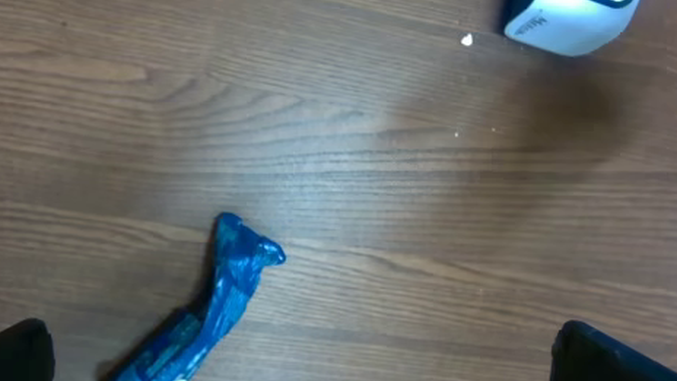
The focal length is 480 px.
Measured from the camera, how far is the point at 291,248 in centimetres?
40.2

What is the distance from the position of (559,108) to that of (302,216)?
0.270 meters

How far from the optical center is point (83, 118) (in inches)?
14.12

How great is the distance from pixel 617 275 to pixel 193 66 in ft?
1.464

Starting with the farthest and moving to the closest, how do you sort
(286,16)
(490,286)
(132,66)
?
(490,286) > (286,16) > (132,66)

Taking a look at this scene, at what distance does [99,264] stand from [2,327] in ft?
0.281

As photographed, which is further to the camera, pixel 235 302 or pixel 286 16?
pixel 286 16

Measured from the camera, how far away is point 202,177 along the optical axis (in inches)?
15.07

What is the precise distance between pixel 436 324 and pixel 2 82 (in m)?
0.415

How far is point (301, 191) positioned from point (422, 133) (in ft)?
0.402

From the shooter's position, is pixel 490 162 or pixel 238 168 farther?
pixel 490 162

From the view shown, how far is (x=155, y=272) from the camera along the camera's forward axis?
1.222 feet

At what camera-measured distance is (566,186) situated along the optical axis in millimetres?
472

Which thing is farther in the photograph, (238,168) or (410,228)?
(410,228)

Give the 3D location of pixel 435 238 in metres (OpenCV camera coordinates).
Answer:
(0.086, 0.043, 0.436)

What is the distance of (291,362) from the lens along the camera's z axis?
402mm

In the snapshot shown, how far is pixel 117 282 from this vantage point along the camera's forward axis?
36.5 centimetres

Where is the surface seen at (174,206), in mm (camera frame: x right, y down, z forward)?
(-134, 13, 377)

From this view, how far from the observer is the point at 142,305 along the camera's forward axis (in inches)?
14.55

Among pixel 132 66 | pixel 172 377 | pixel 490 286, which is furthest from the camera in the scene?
pixel 490 286

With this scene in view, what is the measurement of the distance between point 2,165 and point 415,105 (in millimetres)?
345

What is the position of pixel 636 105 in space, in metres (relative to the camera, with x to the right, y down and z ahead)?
(0.296, -0.085, 0.494)

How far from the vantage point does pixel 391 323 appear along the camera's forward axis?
1.395ft
